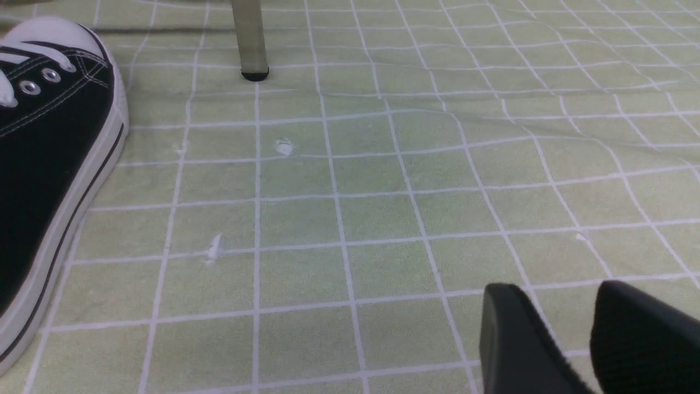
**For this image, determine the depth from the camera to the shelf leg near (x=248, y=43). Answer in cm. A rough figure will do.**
Around 38 cm.

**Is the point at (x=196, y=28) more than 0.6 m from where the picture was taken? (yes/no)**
No.

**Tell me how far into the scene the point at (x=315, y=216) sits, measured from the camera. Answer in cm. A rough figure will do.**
Around 29 cm.

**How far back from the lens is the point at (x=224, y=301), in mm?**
Around 248 mm.

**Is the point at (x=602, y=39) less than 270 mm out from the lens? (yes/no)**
No.

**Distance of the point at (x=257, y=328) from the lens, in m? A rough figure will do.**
Around 0.24 m.

